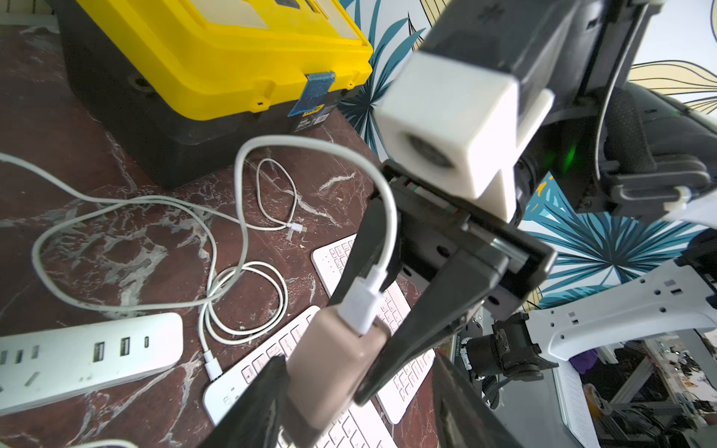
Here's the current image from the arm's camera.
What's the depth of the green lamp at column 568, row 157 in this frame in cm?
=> Somewhere near 17.0 centimetres.
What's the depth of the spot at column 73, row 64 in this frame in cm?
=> Somewhere near 23.4 centimetres.
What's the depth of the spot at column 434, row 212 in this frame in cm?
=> Somewhere near 13.1 centimetres.
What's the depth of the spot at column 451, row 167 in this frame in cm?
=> Somewhere near 7.1 centimetres.
